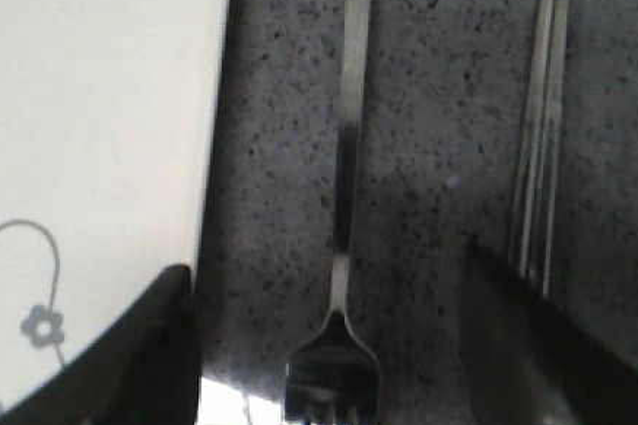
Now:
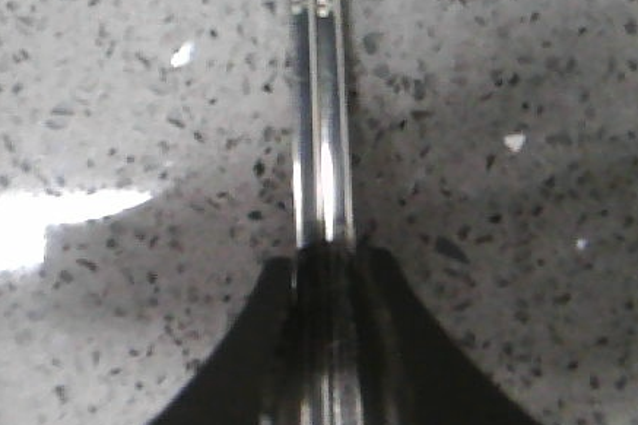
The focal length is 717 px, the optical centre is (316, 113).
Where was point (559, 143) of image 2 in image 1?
out of view
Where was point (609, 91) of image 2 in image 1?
out of view
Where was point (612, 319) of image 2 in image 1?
out of view
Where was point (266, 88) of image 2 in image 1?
[478, 28]
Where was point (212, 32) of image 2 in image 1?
out of view
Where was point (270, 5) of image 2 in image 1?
out of view
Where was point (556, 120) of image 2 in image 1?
out of view
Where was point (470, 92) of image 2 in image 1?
[599, 46]
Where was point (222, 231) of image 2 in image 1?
[441, 108]
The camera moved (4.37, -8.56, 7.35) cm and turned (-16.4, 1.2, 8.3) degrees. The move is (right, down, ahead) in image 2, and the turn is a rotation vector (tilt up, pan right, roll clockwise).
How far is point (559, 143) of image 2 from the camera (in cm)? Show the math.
In image 1: out of view, so can't triangulate
Depth by eye: about 12.4 cm
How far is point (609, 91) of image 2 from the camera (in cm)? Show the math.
In image 1: out of view, so can't triangulate
Depth by eye: about 12.3 cm
